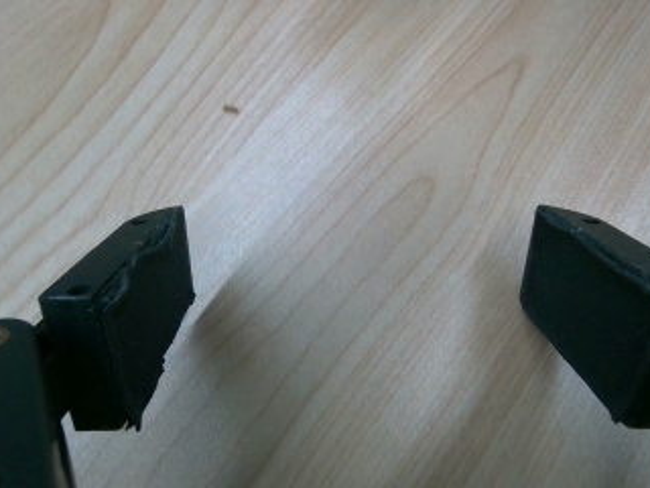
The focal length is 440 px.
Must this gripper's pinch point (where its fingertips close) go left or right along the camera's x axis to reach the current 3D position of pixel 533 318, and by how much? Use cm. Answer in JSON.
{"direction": "right", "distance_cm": 4.2}

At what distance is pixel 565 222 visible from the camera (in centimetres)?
8.3

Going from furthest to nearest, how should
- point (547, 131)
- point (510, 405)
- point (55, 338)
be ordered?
1. point (547, 131)
2. point (510, 405)
3. point (55, 338)

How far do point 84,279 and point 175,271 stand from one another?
0.02 m

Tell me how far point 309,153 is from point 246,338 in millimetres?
53

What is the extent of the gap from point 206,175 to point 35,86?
0.225 ft

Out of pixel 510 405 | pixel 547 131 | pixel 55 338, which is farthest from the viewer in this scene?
pixel 547 131

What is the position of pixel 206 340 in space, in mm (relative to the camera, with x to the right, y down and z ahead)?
(-28, 23, 105)

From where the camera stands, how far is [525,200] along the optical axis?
11.3 centimetres

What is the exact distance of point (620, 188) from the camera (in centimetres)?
11.2

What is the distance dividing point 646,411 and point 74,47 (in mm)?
178

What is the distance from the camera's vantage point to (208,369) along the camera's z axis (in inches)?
4.04

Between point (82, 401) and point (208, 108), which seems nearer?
point (82, 401)

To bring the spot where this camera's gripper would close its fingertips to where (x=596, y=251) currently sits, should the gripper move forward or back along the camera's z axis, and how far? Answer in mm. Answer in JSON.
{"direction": "back", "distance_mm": 33}

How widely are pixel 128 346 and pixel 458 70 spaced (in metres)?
0.12

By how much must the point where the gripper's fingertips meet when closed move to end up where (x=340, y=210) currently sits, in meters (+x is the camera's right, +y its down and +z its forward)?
(-0.001, -0.004, 0.008)

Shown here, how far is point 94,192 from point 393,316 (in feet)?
0.29

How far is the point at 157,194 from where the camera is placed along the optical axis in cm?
12.1

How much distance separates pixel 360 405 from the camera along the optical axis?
97 mm

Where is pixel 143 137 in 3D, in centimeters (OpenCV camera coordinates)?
(-5.3, -3.1, 12.9)

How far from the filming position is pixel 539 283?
89mm

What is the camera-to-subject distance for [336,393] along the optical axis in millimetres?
99

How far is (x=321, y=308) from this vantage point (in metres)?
0.11

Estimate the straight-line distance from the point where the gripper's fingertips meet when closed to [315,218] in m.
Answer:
0.01

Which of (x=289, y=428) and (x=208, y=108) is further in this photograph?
(x=208, y=108)

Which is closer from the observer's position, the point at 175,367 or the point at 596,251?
the point at 596,251

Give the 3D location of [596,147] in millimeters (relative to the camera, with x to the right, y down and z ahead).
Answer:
(73, -26, 117)
